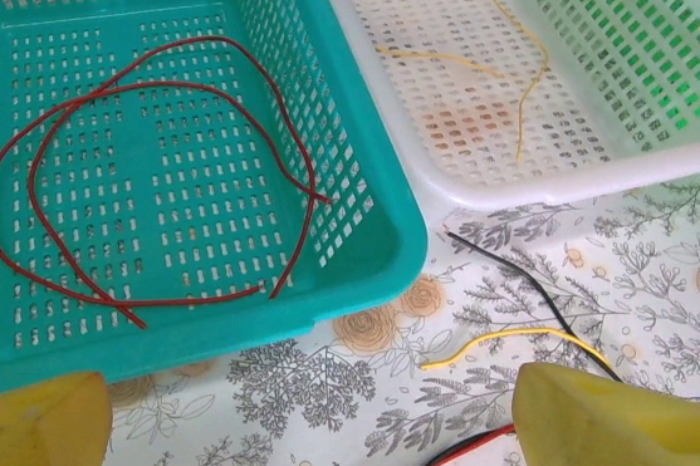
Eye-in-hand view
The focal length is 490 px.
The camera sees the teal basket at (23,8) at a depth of 384 millimetres.
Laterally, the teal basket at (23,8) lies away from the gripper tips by 224 millimetres left.
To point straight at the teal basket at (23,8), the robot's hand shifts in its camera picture up.
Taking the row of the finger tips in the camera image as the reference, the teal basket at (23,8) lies above it.
